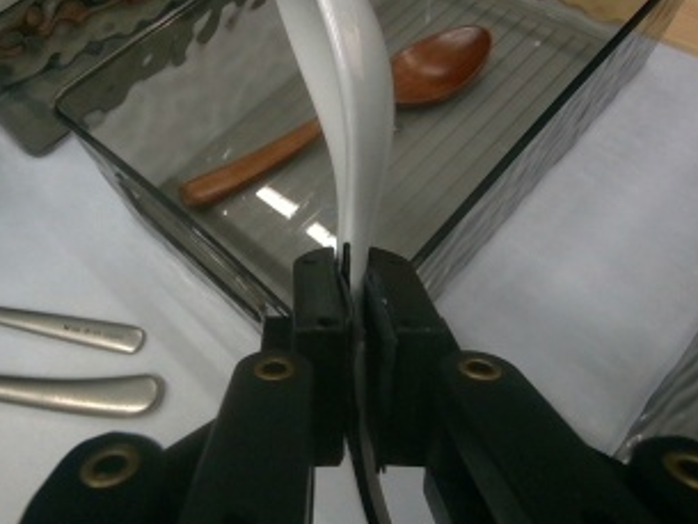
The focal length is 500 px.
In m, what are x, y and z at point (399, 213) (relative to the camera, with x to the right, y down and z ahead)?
(0.024, -0.023, 0.245)

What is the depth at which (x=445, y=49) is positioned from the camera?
0.870 feet

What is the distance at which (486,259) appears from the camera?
0.762 feet

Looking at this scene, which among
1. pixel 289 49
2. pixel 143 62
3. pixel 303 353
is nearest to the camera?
pixel 303 353

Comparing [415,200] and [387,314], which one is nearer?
[387,314]

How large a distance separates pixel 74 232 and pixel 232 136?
0.098 meters

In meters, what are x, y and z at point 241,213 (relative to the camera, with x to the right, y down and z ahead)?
(-0.054, -0.024, 0.246)

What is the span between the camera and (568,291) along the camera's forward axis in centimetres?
22.5

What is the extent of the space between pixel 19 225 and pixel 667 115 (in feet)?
1.120

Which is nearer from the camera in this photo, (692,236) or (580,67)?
(692,236)

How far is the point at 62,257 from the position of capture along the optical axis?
0.778 feet

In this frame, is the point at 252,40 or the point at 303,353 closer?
the point at 303,353

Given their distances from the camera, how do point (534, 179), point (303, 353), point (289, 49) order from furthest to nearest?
point (289, 49)
point (534, 179)
point (303, 353)

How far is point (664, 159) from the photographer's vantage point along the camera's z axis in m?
0.257

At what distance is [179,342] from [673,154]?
253mm

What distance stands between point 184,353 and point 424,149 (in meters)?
0.156

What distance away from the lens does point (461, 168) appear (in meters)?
0.256

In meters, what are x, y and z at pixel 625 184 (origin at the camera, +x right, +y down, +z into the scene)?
(0.131, -0.037, 0.251)

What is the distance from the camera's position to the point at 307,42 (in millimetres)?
104

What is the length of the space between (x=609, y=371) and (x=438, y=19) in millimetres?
223

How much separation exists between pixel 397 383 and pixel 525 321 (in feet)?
0.511

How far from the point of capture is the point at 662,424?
178 millimetres

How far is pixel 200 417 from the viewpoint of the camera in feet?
0.655
